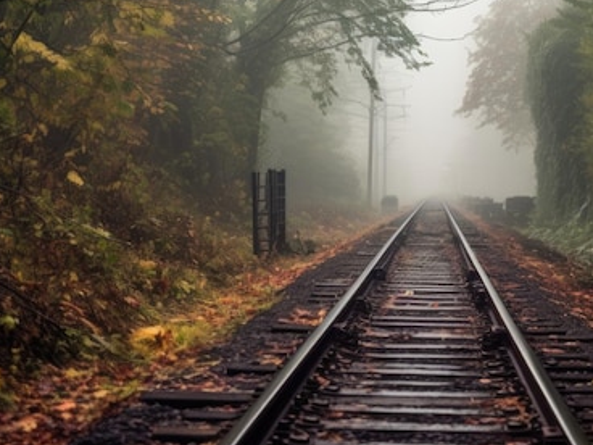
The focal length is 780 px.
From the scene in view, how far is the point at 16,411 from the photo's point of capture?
5.28m

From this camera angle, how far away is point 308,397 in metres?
5.29

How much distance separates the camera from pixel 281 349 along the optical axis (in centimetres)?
691

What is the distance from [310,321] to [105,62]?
11.9 ft

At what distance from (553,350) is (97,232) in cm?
496

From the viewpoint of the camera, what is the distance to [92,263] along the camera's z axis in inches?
347

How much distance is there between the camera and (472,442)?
4.42m

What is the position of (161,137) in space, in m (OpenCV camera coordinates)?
(-3.22, -2.05, 19.25)

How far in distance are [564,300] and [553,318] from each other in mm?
1665

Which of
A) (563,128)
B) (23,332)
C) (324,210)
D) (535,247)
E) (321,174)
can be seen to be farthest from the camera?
(321,174)

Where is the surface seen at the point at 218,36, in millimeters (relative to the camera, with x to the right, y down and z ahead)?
(-1895, -4541, 19209)

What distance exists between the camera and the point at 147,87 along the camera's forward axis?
45.6 feet

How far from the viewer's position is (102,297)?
8.18 m

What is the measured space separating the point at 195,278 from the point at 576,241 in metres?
11.6

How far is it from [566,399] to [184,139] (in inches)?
601

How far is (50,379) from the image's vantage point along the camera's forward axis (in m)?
6.00

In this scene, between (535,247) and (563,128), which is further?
(563,128)

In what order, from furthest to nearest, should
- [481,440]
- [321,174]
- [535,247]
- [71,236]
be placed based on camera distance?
1. [321,174]
2. [535,247]
3. [71,236]
4. [481,440]

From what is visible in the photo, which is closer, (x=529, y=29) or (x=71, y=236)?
(x=71, y=236)

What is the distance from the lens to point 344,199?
42.7m

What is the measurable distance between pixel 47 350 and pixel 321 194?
34.5m

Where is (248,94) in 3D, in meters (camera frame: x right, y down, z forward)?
(-1.27, -3.44, 21.15)
